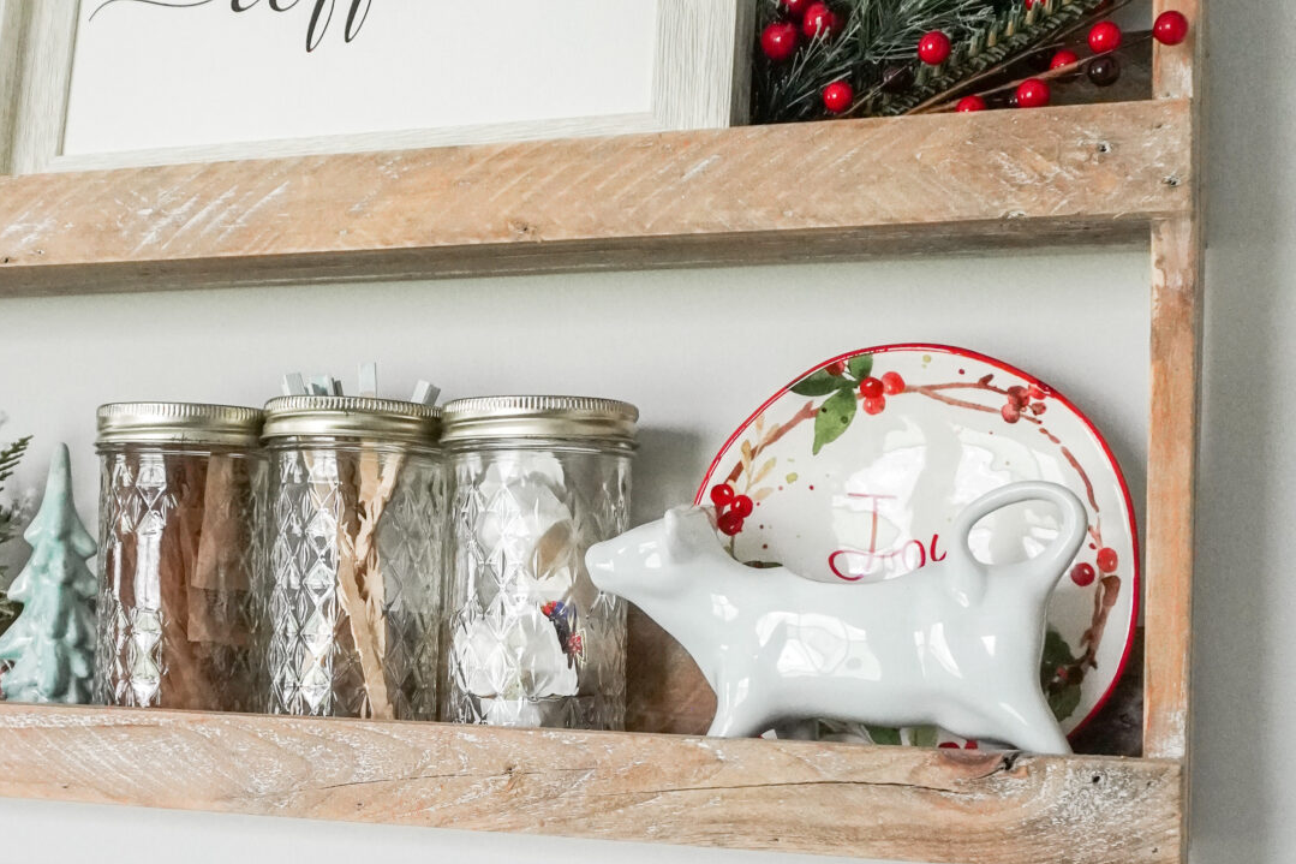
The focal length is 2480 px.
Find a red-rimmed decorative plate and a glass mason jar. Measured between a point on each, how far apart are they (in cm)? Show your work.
Red-rimmed decorative plate: pixel (911, 482), depth ≈ 88.7 cm
Glass mason jar: pixel (535, 560), depth ≈ 89.4 cm
Difference across the image ≈ 13.7 cm
Depth difference = 89.4 − 88.7 = 0.7 cm
Total distance = √(difference across the image² + depth difference²) = √(13.7² + 0.7²) = 13.7 cm
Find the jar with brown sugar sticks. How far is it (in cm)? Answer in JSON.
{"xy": [356, 555], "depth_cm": 91.3}
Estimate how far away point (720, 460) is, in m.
0.92
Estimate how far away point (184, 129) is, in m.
0.96
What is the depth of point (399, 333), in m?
1.00
